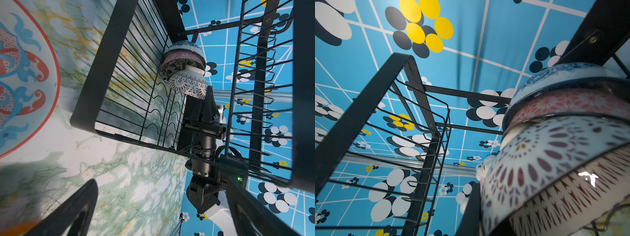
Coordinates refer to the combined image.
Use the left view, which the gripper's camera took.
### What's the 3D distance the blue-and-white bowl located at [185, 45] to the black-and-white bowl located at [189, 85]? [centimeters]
9.4 centimeters

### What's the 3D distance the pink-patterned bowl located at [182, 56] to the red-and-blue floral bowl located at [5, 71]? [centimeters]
28.5 centimeters

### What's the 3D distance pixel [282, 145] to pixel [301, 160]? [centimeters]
82.7 centimeters

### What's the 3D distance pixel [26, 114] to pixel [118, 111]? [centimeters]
15.4 centimeters

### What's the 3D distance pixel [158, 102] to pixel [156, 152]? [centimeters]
15.4 centimeters

